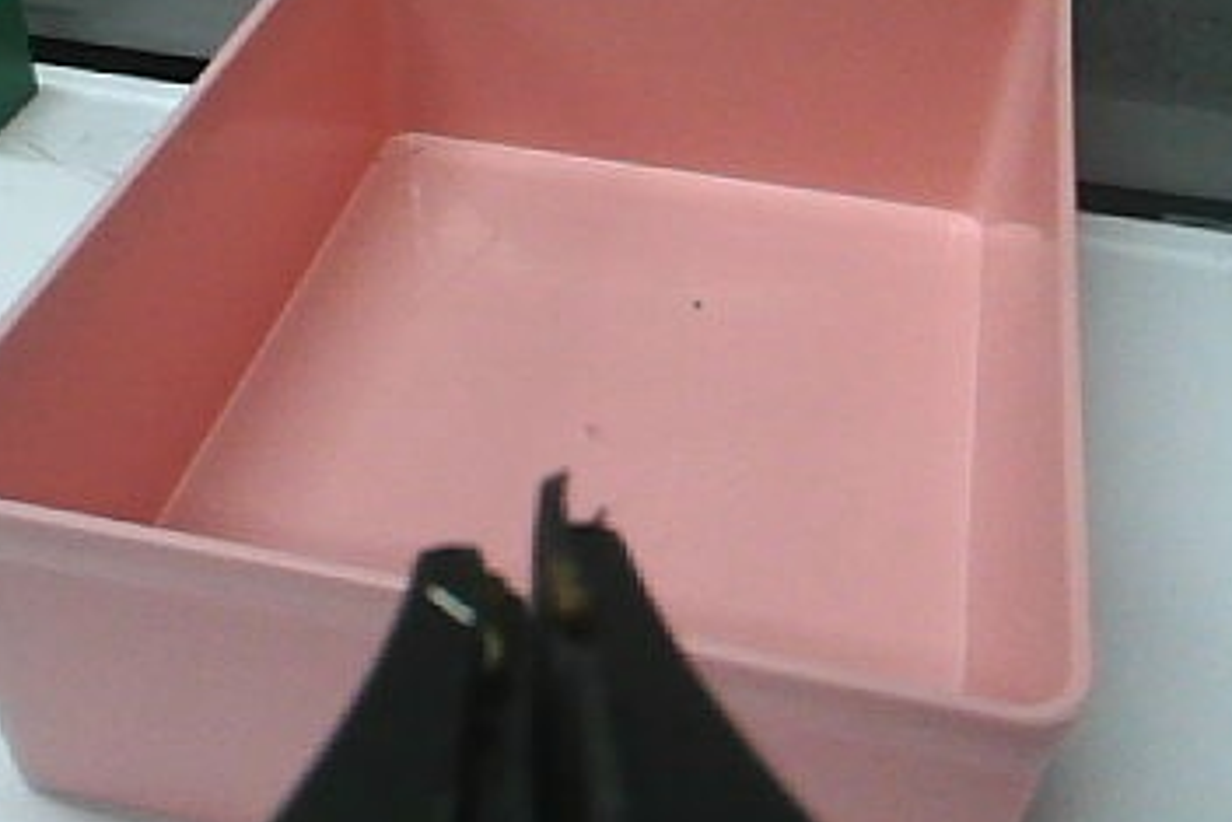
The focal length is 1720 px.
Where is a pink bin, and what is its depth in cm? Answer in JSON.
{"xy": [680, 208], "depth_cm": 60.6}
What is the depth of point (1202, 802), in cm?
41.0
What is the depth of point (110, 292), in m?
0.436
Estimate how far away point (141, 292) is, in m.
0.453
